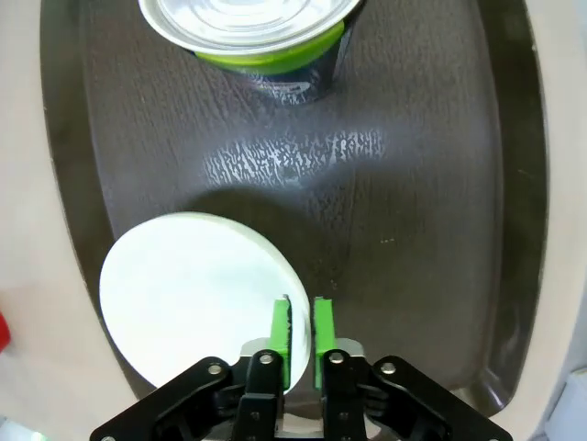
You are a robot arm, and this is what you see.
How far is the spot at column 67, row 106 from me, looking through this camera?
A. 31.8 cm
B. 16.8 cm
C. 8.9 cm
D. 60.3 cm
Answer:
B
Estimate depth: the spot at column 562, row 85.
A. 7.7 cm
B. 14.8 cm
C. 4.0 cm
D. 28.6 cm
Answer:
B
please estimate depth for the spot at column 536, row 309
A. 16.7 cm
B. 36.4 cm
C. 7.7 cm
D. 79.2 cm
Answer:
A
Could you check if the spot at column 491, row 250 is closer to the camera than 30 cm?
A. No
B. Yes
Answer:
B
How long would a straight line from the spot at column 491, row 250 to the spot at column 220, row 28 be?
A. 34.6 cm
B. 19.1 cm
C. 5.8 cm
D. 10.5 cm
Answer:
B
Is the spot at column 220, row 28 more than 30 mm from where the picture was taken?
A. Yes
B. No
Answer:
A
